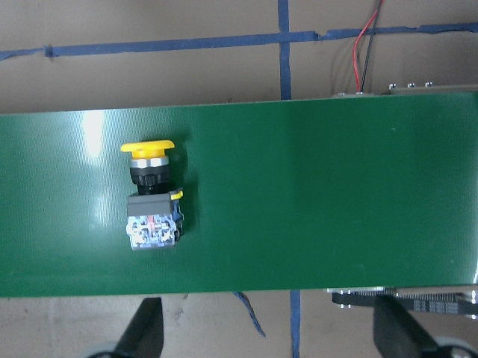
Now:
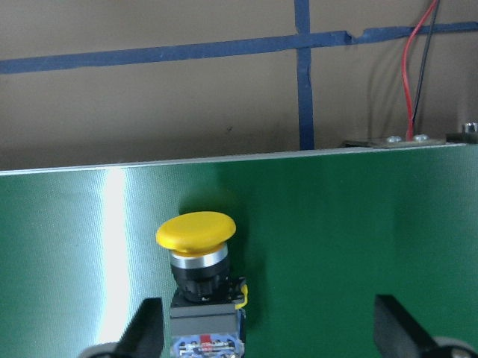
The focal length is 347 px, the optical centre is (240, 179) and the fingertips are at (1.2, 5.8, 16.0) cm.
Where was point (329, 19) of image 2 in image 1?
[303, 23]
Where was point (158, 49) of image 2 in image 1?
[180, 41]
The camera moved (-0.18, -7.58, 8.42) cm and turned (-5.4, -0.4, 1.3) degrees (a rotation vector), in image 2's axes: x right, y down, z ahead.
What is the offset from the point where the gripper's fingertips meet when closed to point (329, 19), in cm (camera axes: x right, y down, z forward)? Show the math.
Match in image 1: (303, 23)
Lens distortion: small
Without the rotation = (303, 23) rotated by (5.4, 0.4, -1.3) degrees = (305, -20)
Shift in y = -20 − 19 = -39 px
Pixels from centre = -20 − 179 = -199 px
Depth = (focal length × move down − pixels from centre × move ahead) ÷ shift = (347 × (-7.58) − (-199) × 8.42) ÷ (-39) = (-2630.26 − (-1675.58)) ÷ (-39) = -954.68 ÷ (-39) = 24.5 cm
Right of the camera = (x − centre x) × depth ÷ focal length = (329 − 240) × 24.5 ÷ 347 = 6.3 cm
Down from the camera = (y − centre y) × depth ÷ focal length = (19 − 179) × 24.5 ÷ 347 = -11.3 cm
Offset = (right, down, depth) − fingertips = (6.3, -11.3, 24.5) − (1.2, 5.8, 16.0) = (5.1, -17.1, 8.5) cm
Would closing now pinch that exact spot? no
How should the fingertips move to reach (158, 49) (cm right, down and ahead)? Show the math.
Match in image 1: (180, 41)
Lens distortion: small
Without the rotation = (180, 41) rotated by (5.4, 0.4, -1.3) degrees = (176, 3)
Shift in y = 3 − 49 = -46 px
Pixels from centre = 3 − 179 = -176 px
Depth = (focal length × move down − pixels from centre × move ahead) ÷ shift = (347 × (-7.58) − (-176) × 8.42) ÷ (-46) = (-2630.26 − (-1481.92)) ÷ (-46) = -1148.34 ÷ (-46) = 25.0 cm
Right of the camera = (x − centre x) × depth ÷ focal length = (158 − 240) × 25.0 ÷ 347 = -5.9 cm
Down from the camera = (y − centre y) × depth ÷ focal length = (49 − 179) × 25.0 ÷ 347 = -9.4 cm
Offset = (right, down, depth) − fingertips = (-5.9, -9.4, 25.0) − (1.2, 5.8, 16.0) = (-7.1, -15.2, 9.0) cm
Would closing now pinch that exact spot? no
